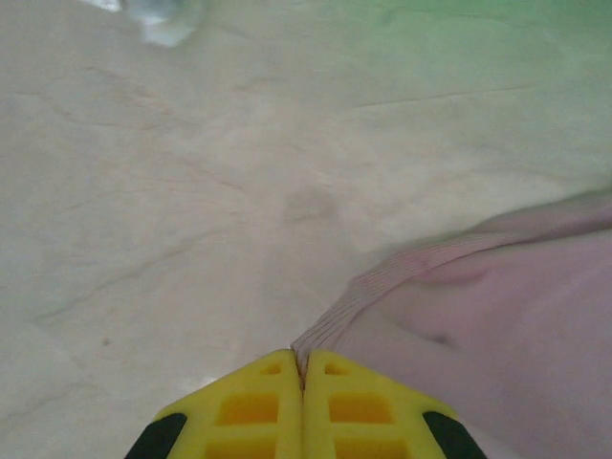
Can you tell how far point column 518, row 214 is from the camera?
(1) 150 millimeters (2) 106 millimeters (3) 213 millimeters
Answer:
3
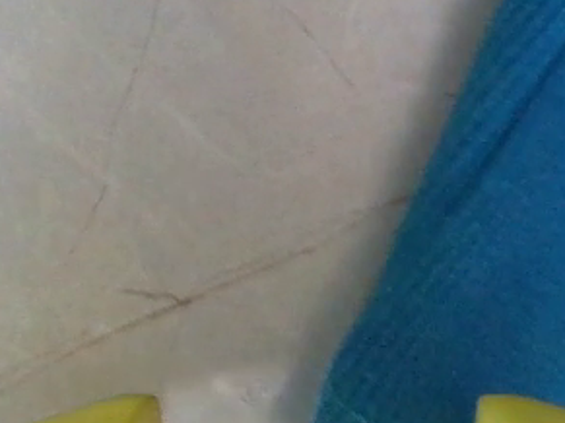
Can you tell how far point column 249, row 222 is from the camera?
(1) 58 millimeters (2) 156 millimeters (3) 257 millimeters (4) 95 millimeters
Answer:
4
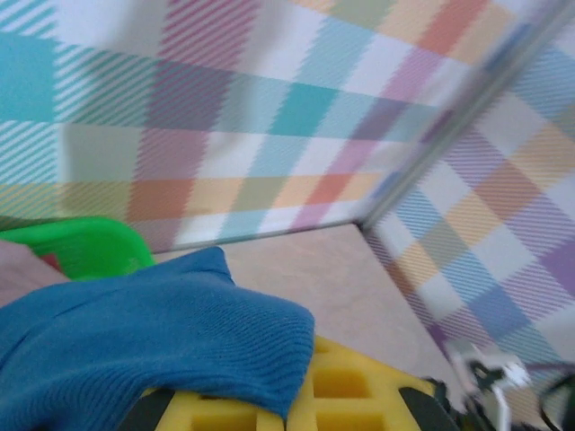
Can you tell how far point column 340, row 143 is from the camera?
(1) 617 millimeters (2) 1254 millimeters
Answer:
1
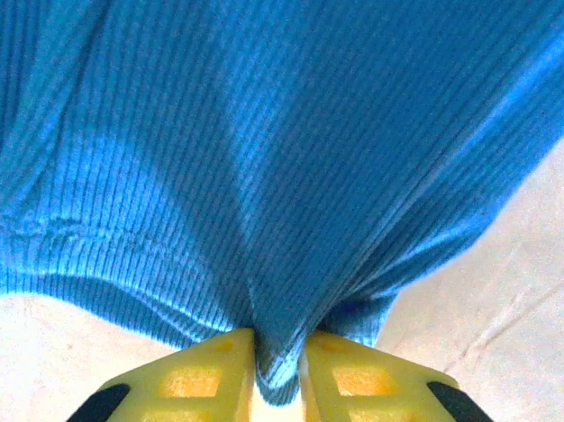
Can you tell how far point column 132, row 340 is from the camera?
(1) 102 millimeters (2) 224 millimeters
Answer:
1
